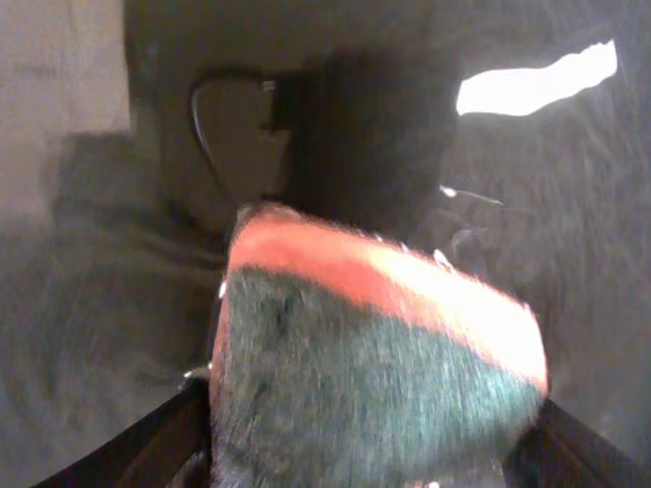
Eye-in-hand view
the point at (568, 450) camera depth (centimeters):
6.2
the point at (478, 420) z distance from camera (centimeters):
6.8
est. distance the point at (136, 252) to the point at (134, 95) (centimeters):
3.0
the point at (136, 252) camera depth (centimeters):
9.1
